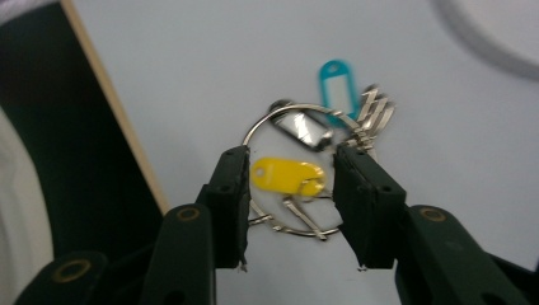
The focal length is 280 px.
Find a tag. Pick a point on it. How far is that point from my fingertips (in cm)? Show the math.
Where the fingertips would meet: pixel (290, 168), depth ≈ 11.2 cm
Tag: pixel (284, 176), depth ≈ 18.0 cm
Forward = object depth - fingertip depth = 18.0 - 11.2 = 6.8 cm
Right of the fingertips ≈ 0.1 cm
Down from the fingertips ≈ 0.9 cm
Straight-line distance = √(forward² + right² + down²) = √(6.8² + 0.1² + 0.9²) = 6.9 cm
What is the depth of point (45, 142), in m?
0.248
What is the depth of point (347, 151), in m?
0.098
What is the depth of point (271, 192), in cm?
18.3
